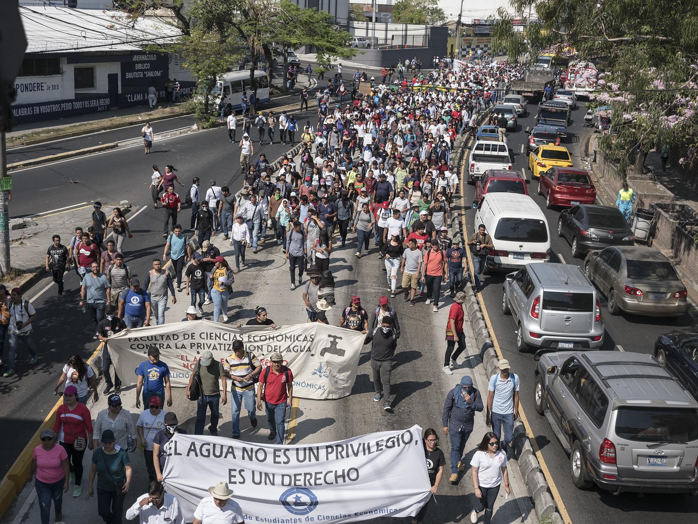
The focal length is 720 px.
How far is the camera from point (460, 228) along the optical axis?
24563mm

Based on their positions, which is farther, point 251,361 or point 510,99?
point 510,99

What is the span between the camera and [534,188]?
1265 inches

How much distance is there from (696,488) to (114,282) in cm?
1124

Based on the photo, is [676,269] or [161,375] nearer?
[161,375]

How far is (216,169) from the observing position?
3167cm

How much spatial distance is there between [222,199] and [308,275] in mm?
5382

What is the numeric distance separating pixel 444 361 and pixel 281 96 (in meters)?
45.8

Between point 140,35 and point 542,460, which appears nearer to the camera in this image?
point 542,460

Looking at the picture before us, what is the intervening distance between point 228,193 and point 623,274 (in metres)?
11.3

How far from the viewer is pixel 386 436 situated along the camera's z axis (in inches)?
365

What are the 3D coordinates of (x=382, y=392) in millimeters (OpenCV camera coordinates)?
(610, 2364, 12927)

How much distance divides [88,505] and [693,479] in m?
8.32

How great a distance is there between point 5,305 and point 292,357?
5712 millimetres

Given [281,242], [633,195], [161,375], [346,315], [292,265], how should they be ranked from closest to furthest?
[161,375] → [346,315] → [292,265] → [281,242] → [633,195]

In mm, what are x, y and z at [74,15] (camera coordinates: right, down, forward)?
(-19503, -17441, 50831)

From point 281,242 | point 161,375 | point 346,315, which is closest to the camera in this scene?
point 161,375

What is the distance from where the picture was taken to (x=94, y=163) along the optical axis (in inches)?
1272

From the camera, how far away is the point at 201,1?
46.4 metres

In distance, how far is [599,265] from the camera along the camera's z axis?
769 inches

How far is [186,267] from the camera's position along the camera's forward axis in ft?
62.4

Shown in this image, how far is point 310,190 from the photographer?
22.2m

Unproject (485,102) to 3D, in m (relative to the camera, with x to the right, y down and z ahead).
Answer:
(10.88, -12.70, 57.08)
